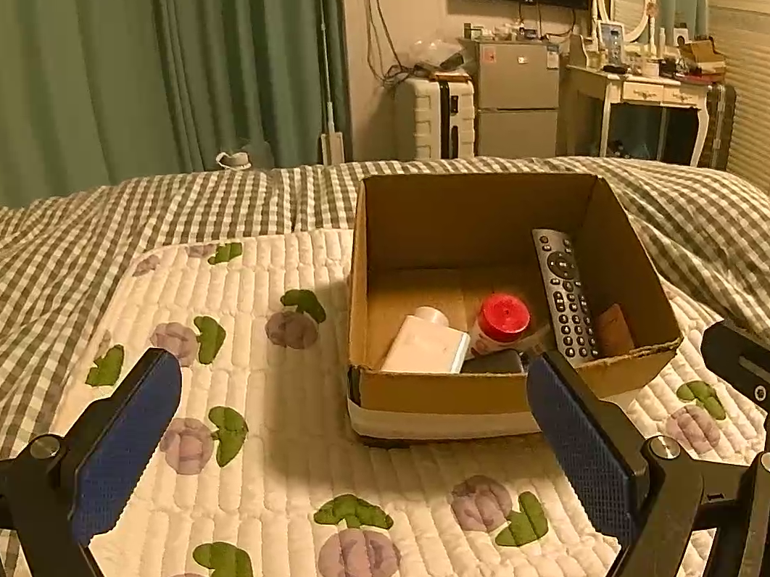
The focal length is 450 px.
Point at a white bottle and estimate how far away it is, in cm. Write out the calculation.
Location: (423, 342)
Edge pixels: (396, 334), (461, 366)
Size in pixels = sqrt((461 - 396)^2 + (366 - 334)^2) = 72 px
Actual size ≈ 4.9 cm
Depth = focal length * actual size / size in pixels = 450 * 4.9 / 72 = 30.6 cm
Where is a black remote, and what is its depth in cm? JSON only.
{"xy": [567, 295], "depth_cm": 32.0}
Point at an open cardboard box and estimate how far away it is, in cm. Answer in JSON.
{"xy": [484, 397], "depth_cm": 24.0}
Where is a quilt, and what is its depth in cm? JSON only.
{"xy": [261, 494], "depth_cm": 24.7}
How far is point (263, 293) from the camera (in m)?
0.418
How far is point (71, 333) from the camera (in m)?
0.319
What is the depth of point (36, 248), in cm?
43.4
